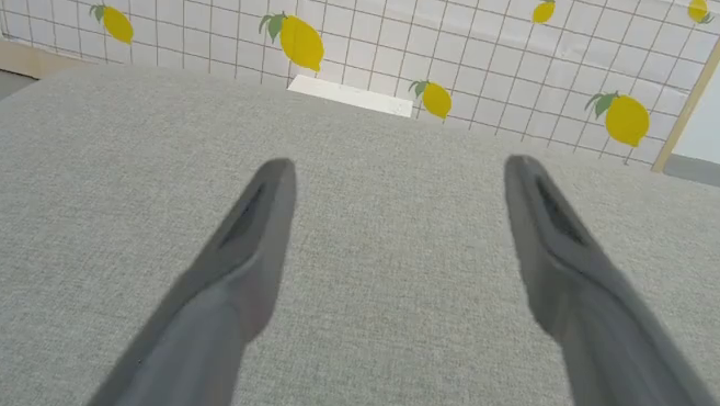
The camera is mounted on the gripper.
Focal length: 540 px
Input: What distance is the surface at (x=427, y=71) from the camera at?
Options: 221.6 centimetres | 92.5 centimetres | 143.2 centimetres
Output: 92.5 centimetres
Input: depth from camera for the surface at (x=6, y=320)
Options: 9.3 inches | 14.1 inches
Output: 9.3 inches
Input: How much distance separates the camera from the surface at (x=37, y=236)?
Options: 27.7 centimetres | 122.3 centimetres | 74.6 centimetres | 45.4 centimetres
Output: 27.7 centimetres
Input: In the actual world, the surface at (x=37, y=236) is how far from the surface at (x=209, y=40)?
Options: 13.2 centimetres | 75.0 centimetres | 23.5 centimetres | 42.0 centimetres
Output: 75.0 centimetres
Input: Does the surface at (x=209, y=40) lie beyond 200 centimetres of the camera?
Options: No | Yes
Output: No
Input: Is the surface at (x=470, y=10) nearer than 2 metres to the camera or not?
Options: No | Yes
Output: Yes
